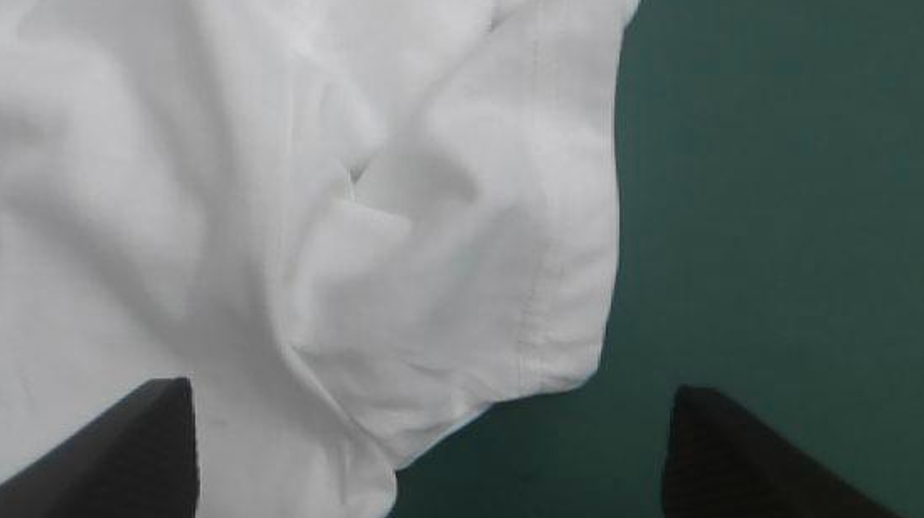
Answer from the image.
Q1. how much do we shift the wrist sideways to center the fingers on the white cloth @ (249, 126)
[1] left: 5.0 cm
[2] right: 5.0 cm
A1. 1

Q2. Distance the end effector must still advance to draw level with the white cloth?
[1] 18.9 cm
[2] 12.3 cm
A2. 2

